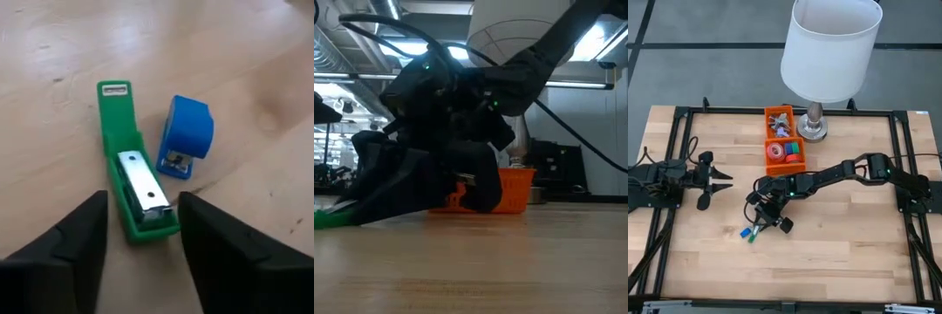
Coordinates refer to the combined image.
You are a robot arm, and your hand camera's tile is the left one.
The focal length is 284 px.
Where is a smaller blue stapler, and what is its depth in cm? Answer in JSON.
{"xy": [185, 138], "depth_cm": 11.3}
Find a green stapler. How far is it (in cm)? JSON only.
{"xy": [134, 178], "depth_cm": 10.8}
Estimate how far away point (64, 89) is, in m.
0.147
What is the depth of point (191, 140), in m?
0.112
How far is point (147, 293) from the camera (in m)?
0.097
